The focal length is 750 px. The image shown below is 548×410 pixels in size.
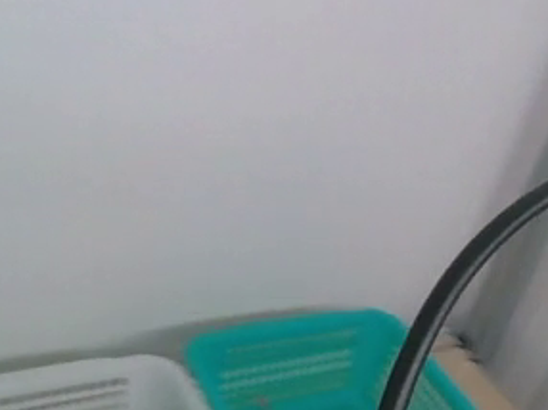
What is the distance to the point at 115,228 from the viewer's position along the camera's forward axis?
0.76 meters

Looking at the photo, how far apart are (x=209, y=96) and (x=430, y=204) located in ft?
1.17

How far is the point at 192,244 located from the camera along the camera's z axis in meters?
0.81

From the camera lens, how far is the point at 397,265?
3.226 feet

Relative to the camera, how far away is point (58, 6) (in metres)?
0.62

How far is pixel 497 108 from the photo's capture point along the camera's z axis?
2.952 feet

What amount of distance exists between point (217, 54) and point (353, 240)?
0.32m

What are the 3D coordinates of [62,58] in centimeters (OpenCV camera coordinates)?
(-17.1, -11.8, 64.3)

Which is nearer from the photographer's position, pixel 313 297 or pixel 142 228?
pixel 142 228

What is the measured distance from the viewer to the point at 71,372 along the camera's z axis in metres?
0.68

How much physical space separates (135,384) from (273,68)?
0.33m

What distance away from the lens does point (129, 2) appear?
25.23 inches

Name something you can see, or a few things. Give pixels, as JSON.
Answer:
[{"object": "held black cable", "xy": [416, 366]}]

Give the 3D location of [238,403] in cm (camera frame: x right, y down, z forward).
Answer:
(-3.7, 21.4, 80.2)

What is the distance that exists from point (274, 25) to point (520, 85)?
354mm

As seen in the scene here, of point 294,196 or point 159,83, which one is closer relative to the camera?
point 159,83

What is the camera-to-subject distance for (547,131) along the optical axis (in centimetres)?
92.9

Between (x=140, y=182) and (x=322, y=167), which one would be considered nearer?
(x=140, y=182)
